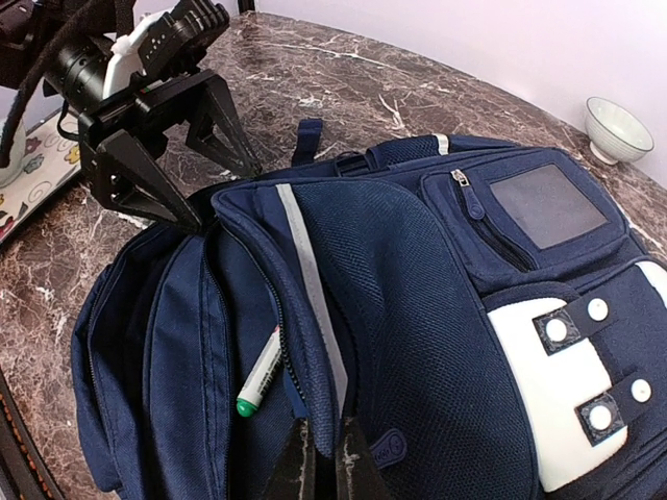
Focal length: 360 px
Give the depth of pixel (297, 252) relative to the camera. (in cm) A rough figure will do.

Roughly 18 cm from the viewpoint.

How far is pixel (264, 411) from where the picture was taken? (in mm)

It's 165 mm away.

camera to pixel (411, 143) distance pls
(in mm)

I'd say 313 mm.

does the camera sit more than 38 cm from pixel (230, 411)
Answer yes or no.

no

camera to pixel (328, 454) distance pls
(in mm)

It's 74 mm away.

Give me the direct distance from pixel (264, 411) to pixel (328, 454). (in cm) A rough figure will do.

Straight line: 10 cm.

